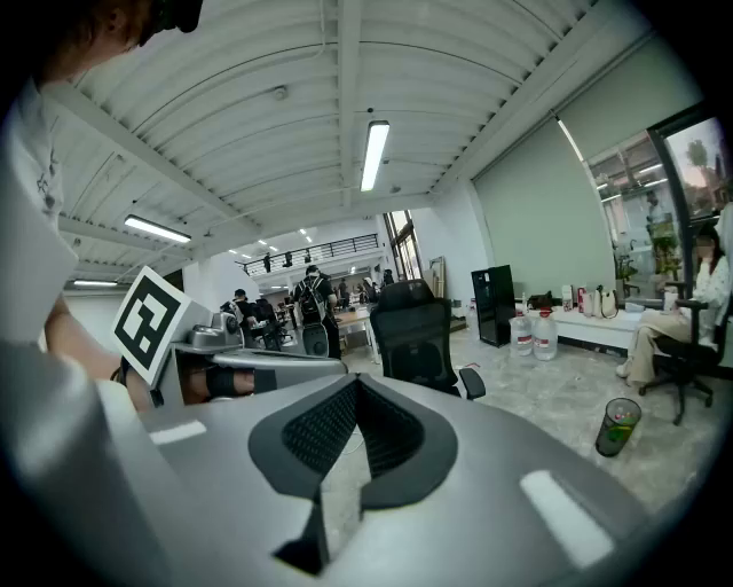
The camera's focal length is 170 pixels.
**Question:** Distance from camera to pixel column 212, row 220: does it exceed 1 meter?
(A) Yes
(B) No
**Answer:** (A) Yes

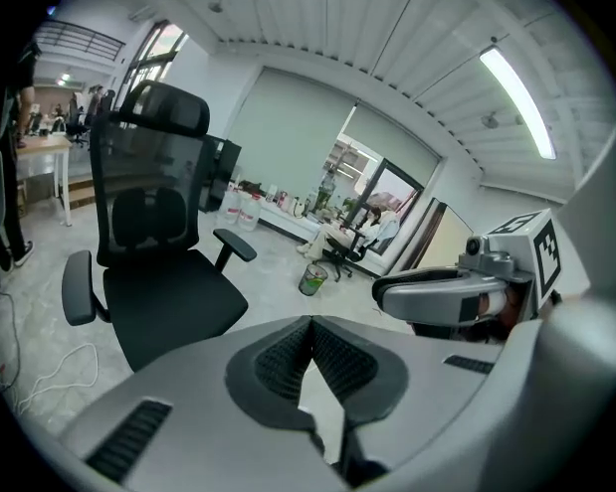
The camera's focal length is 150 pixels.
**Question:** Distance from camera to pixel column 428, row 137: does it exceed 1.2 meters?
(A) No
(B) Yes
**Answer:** (B) Yes

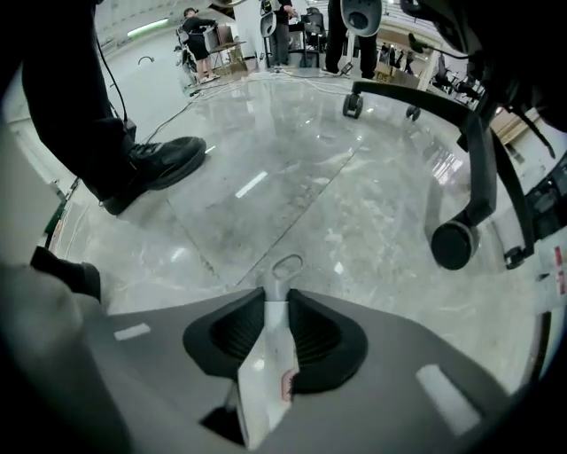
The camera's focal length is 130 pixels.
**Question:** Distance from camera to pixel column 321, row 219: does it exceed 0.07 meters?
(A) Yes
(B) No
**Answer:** (A) Yes

